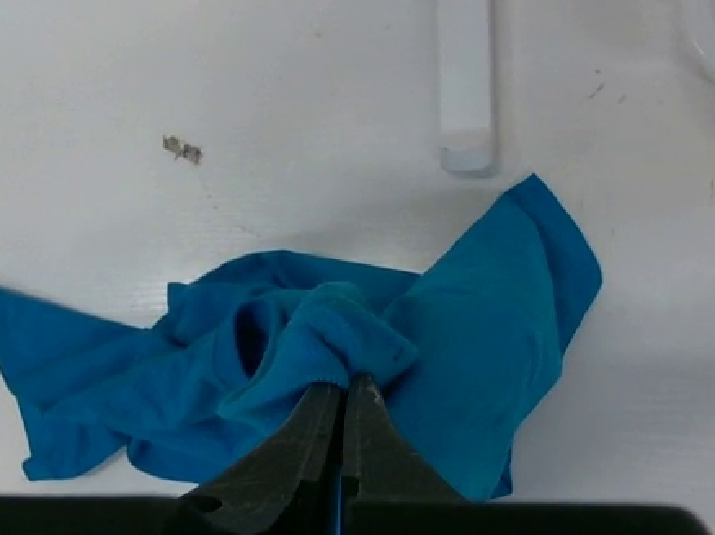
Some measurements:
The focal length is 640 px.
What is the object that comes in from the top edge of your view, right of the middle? It is a long, narrow, whitish bar with a rounded end, though I can't tell exactly what it's for.
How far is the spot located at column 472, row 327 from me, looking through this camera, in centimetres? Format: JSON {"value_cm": 19.9}
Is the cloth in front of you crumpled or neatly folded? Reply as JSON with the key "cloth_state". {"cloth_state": "crumpled"}
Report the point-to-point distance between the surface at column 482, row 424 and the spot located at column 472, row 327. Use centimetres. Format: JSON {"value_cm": 3.1}
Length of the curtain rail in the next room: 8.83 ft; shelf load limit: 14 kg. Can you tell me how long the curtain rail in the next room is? The curtain rail in the next room is 8.83 ft long.
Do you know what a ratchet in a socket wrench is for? It lets the handle swing back without turning the fastener, so you can keep tightening or loosening without taking the wrench off.
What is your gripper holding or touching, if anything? A piece of blue fabric
